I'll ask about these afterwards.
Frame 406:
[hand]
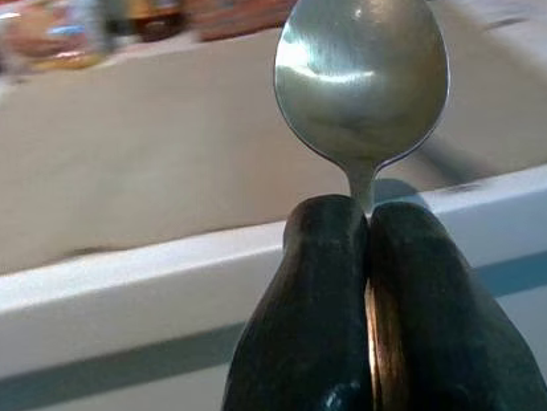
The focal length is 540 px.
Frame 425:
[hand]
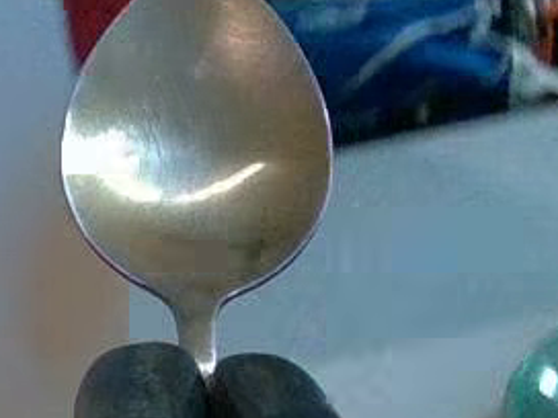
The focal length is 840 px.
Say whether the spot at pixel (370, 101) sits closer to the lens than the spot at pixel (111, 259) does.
nope
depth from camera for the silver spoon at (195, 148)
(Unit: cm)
13.2 centimetres
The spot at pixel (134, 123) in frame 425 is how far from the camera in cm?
13.2 centimetres
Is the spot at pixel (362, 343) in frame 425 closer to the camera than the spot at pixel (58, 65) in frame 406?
yep
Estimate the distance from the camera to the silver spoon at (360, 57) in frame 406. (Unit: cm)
12.9 centimetres
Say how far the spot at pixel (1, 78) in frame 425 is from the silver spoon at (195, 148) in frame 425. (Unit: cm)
9.2 centimetres
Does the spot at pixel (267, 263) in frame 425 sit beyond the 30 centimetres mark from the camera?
nope
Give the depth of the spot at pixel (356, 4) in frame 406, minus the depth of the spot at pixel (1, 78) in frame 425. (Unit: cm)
-7.1 centimetres
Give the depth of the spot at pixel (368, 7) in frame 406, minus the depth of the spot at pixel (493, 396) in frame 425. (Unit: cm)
-23.2 centimetres
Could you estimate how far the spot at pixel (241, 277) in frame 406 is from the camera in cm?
20.9 centimetres
